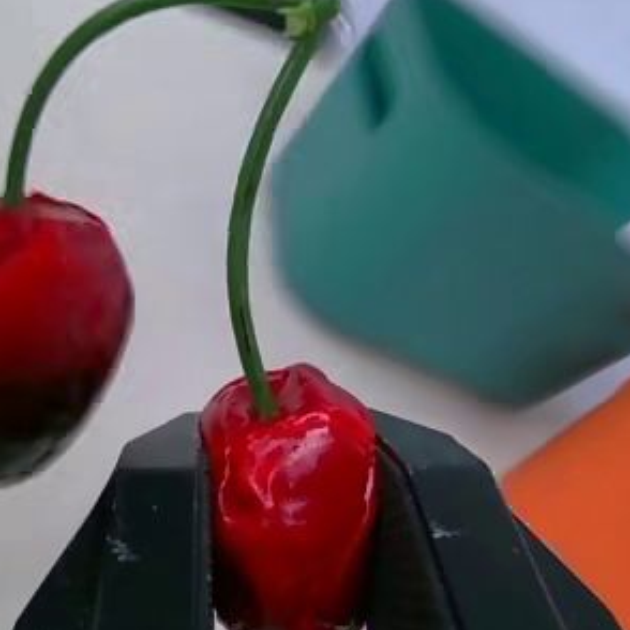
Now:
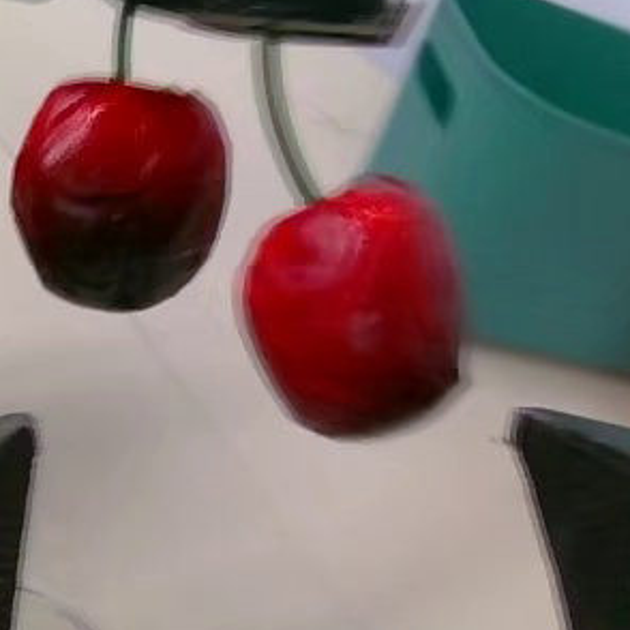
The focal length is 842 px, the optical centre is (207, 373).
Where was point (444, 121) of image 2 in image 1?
[379, 119]
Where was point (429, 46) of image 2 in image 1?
[377, 35]
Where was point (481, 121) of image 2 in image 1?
[415, 129]
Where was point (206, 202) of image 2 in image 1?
moved
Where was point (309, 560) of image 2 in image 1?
hidden
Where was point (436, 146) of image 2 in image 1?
[364, 143]
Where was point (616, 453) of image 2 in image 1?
on the gripper
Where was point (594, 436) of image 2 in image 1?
on the gripper
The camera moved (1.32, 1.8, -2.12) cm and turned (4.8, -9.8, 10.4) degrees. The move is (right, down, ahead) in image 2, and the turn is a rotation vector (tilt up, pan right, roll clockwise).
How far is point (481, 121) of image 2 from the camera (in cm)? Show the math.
In image 1: (415, 129)
Lens distortion: small
Without the rotation = (415, 129) rotated by (-4.8, 9.8, -10.4) degrees = (525, 145)
Disparity in x = 525 - 481 = 44 px
Pixels from centre = 525 - 207 = 318 px
Depth = (focal length × move right - pixels from centre × move ahead) / disparity = (842 × 1.32 - 318 × (-2.12)) / 44 = (1111.44 - (-674.16)) / 44 = 1785.6 / 44 = 40.6 cm
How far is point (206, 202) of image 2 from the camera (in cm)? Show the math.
In image 1: it moved, so can't triangulate
Depth by eye ≈ 11.6 cm
